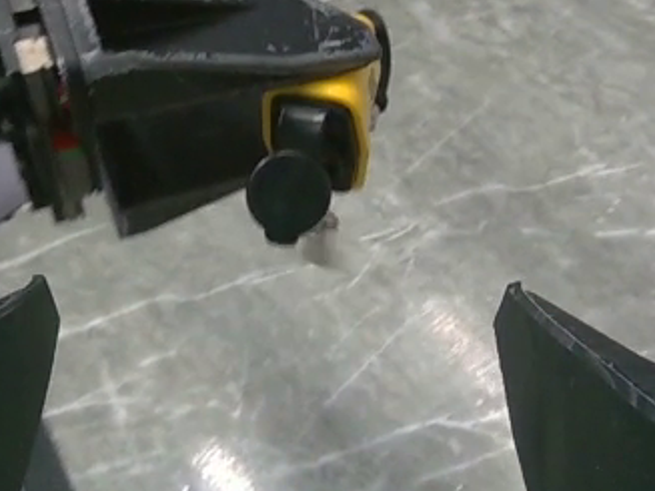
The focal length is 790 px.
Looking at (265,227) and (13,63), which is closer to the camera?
(13,63)

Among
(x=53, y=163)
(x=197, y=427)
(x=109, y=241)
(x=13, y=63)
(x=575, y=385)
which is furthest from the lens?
(x=109, y=241)

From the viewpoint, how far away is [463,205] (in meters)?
0.524

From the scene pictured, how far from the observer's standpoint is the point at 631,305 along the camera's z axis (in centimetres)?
46.6

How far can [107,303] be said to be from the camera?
1.876 feet

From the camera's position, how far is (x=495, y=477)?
1.466 feet

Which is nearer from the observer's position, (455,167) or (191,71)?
(191,71)

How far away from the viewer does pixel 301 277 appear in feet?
1.755

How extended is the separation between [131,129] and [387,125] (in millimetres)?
344

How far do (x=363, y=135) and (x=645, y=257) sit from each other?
0.316 m

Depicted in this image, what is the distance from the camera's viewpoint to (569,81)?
542 millimetres

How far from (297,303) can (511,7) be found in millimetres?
273

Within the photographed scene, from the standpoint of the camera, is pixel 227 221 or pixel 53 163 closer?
pixel 53 163

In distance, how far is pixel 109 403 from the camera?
1.759 ft

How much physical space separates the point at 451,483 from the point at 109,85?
0.343 metres

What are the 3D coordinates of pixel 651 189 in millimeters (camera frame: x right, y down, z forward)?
(200, -35, 492)

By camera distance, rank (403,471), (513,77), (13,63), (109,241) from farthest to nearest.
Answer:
1. (109,241)
2. (513,77)
3. (403,471)
4. (13,63)

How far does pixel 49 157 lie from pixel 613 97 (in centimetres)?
42.6

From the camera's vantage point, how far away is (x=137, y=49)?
7.79 inches

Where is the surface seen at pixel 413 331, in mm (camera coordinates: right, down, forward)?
(53, 53, 497)

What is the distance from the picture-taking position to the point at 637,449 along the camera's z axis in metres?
0.089

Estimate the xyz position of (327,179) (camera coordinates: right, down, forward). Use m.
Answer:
(0.000, -0.017, 0.202)

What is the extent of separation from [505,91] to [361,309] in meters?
0.186
